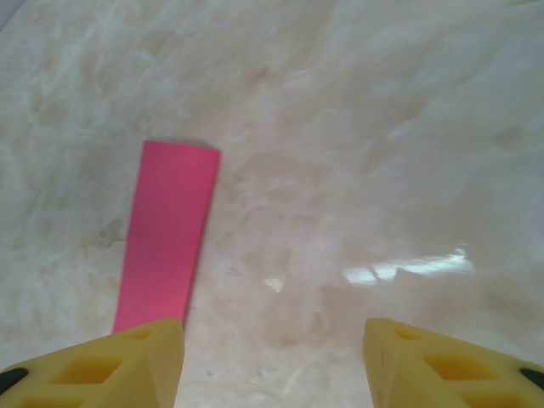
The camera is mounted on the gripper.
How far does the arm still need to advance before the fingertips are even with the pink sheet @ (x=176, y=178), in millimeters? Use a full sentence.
To be level with the pink sheet @ (x=176, y=178), the gripper must still advance 203 mm.
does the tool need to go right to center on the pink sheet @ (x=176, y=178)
no
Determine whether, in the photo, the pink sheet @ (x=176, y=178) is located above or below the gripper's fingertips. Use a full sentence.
In the photo, the pink sheet @ (x=176, y=178) is above the gripper's fingertips.
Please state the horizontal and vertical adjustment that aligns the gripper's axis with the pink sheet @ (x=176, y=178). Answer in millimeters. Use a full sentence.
To line the gripper up with the pink sheet @ (x=176, y=178) in its own frame, it should move 83 mm left and 31 mm down.
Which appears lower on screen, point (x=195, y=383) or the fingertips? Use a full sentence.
Point (x=195, y=383) is lower in the picture.
